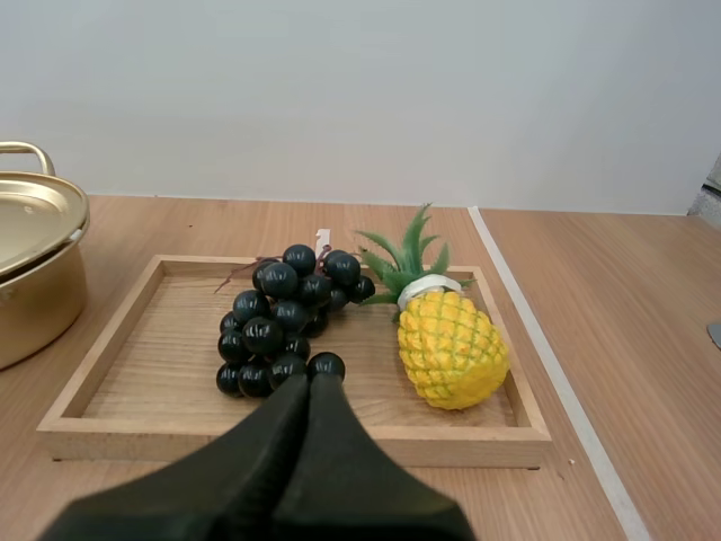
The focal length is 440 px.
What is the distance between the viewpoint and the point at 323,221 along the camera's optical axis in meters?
0.45

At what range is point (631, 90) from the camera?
1.396 ft

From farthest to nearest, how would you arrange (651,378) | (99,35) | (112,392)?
(99,35)
(651,378)
(112,392)

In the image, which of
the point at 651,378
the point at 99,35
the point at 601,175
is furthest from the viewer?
the point at 601,175

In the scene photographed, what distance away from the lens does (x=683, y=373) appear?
30.0 cm

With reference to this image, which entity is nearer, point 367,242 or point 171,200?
point 367,242

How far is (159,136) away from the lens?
435 millimetres

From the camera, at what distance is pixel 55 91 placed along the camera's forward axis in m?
0.41

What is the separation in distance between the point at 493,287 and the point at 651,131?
0.26m

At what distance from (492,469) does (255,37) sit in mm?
388

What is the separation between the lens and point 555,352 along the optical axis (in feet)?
1.02

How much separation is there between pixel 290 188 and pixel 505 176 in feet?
0.77

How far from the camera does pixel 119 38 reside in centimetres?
38.3

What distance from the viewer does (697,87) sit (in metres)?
0.43

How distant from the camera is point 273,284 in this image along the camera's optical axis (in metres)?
0.25

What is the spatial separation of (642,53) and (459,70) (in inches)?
6.82

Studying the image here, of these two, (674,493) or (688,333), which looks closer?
(674,493)

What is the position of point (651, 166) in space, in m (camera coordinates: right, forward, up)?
(0.316, 0.474, 0.119)

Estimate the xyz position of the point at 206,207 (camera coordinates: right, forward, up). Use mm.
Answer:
(-165, 460, 71)

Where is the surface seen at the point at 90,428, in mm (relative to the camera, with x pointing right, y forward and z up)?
(-137, 217, -77)

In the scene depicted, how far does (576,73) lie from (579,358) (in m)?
0.28

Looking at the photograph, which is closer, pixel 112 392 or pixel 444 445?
pixel 444 445

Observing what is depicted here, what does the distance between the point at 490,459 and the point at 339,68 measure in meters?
0.35
